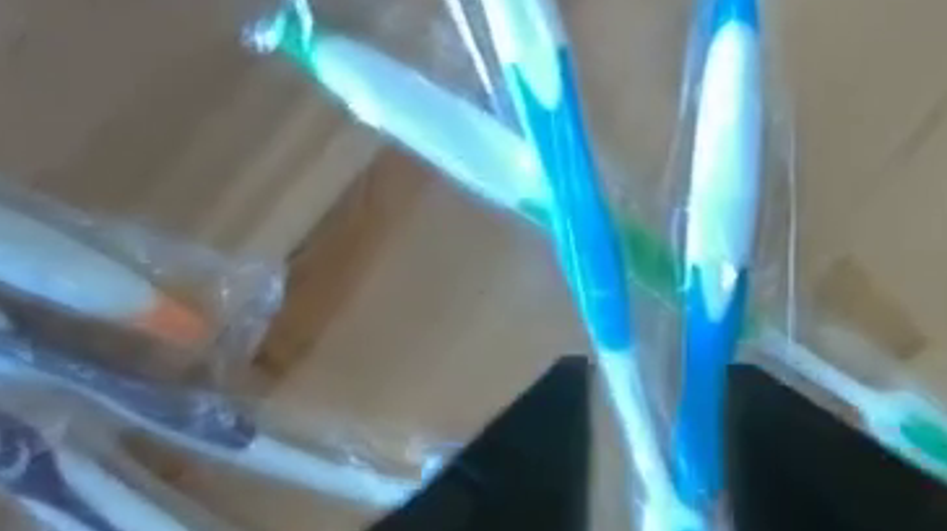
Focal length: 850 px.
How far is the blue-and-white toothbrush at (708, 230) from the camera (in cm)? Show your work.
True span ~ 1.4 cm
Endpoints: (684, 230), (752, 232)
Span in the image = sqrt((752 - 684)**2 + (232 - 230)**2) = 68 px
Depth = focal length * true span / span in the image = 850 * 1.4 / 68 = 17.5 cm
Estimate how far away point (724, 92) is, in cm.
16.9
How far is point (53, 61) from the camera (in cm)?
15.9
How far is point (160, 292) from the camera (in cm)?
16.4
